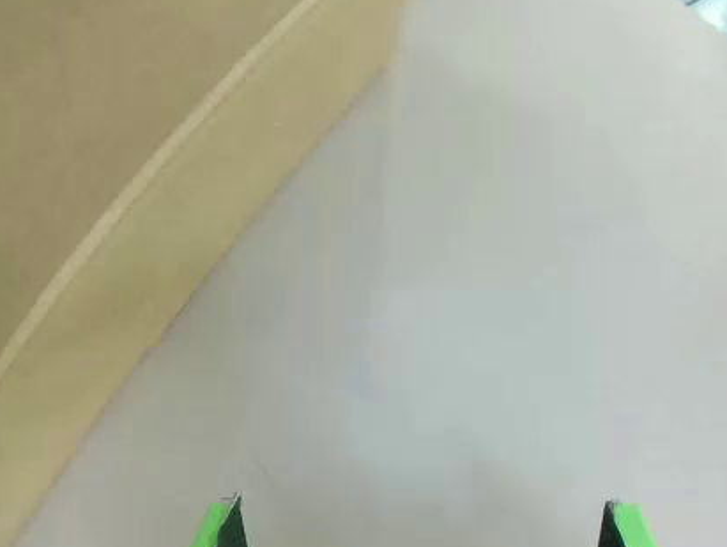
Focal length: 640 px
the spot at pixel (329,23) distance from lens: 19.7 centimeters.
sensor-to-spot at pixel (349,399) distance: 24.8 centimeters.
the spot at pixel (515,20) vs the spot at pixel (683,501) farther: The spot at pixel (515,20).
the spot at pixel (609,445) camera depth: 25.0 centimeters.
estimated depth of the spot at pixel (536,367): 25.6 centimeters.
the spot at pixel (520,455) distance to camera: 24.7 centimeters.
Euclidean the spot at pixel (329,23)–the spot at pixel (515,20): 14.2 centimeters.
